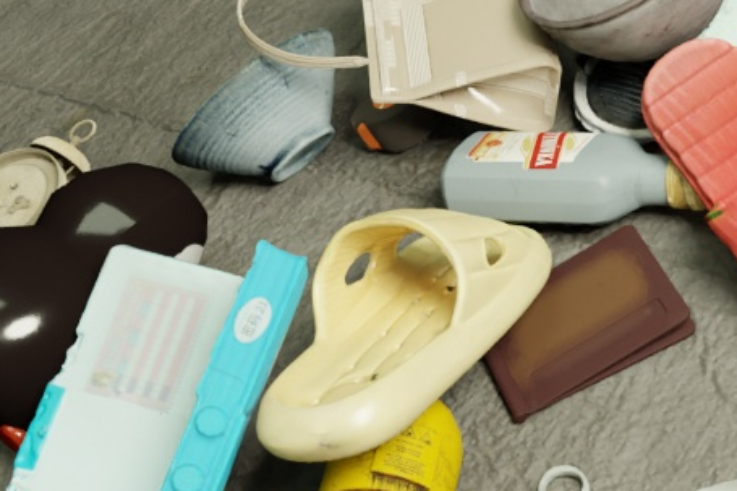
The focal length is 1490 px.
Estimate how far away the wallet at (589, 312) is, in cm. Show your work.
Edges: (486, 370), (669, 278)
Real size ≈ 11.9 cm
Apparent size = √((669 − 486)² + (370 − 278)²) = 205 px
Depth = focal length × real size / apparent size = 1490 × 11.9 / 205 = 86.5 cm
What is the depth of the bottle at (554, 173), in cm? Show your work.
Edges: (440, 181), (687, 182)
Real size ≈ 15.2 cm
Apparent size = √((687 − 440)² + (182 − 181)²) = 247 px
Depth = focal length × real size / apparent size = 1490 × 15.2 / 247 = 91.7 cm
